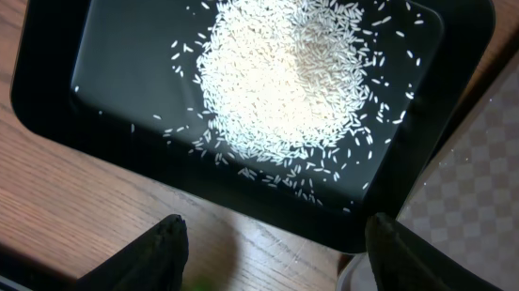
Left/right offset of the black tray at (85, 118) with respect to the end effector?
Answer:
left by 0.149 m
remaining gripper advance to the black tray at (85, 118)?
Answer:
0.146 m
